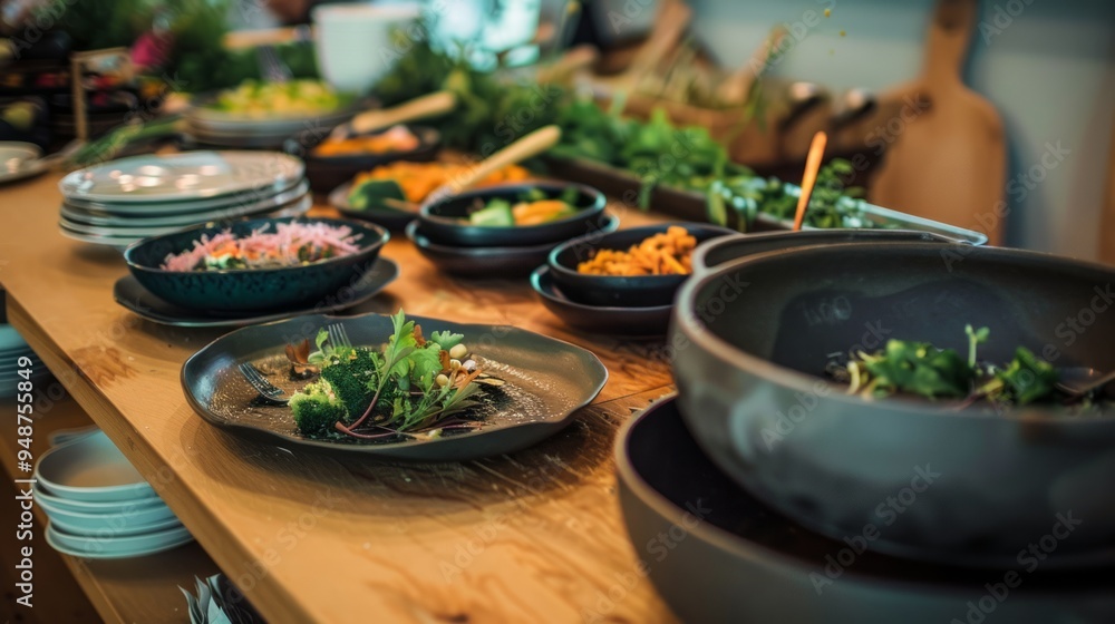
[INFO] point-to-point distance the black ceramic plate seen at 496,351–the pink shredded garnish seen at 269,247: 26 cm.
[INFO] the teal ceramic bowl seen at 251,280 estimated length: 18 cm.
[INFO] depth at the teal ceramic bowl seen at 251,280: 117 cm.
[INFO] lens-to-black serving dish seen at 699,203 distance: 140 cm.
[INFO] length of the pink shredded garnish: 16 cm.
